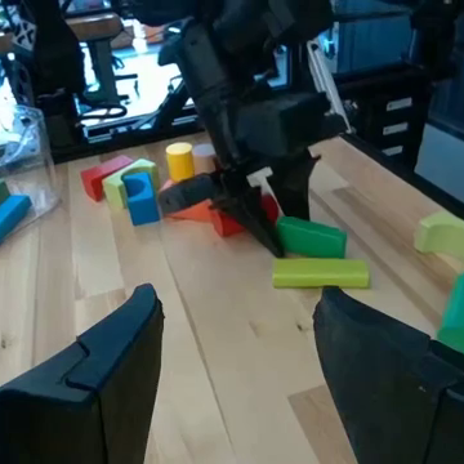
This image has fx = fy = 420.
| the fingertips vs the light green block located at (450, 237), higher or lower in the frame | lower |
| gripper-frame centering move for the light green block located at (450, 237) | right: 19.8 cm; down: 6.3 cm |
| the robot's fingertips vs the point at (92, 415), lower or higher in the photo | higher |
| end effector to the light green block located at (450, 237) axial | 22.8 cm |
